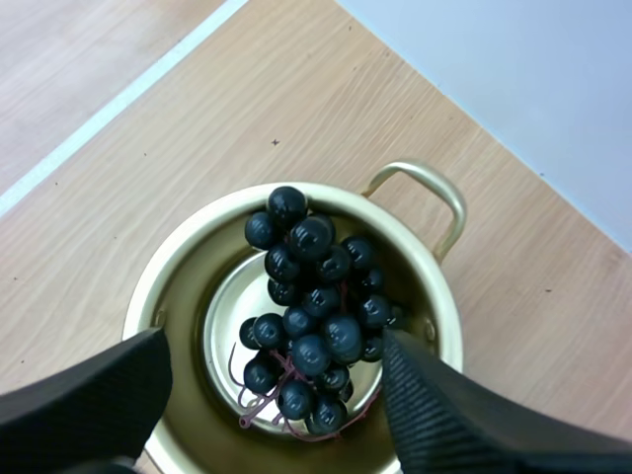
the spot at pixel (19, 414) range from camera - 63 millimetres
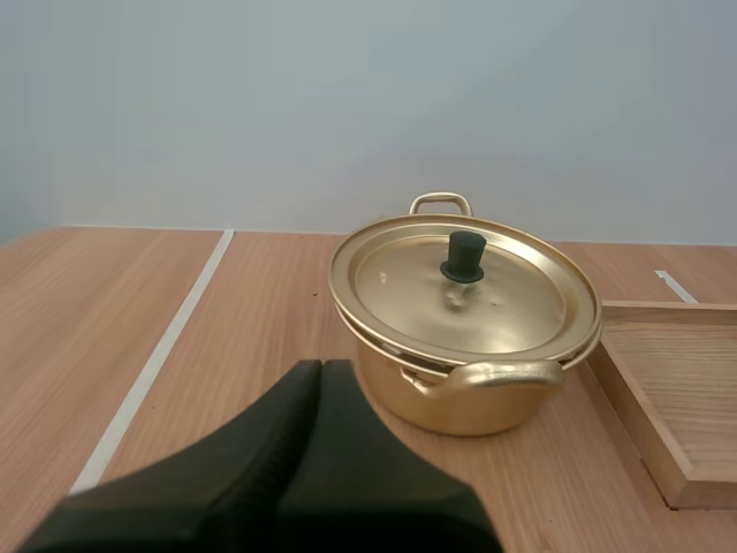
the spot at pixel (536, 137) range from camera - 440 millimetres
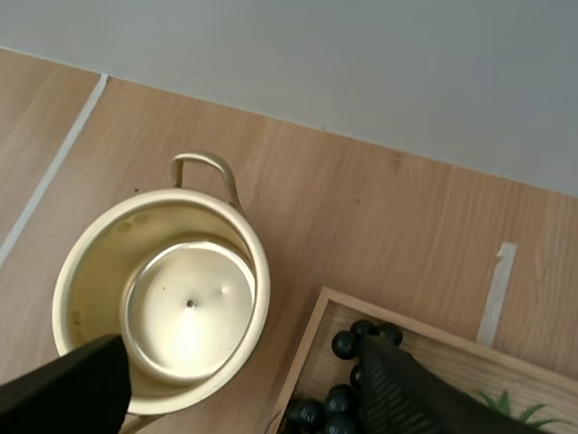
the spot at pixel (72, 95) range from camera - 484 millimetres
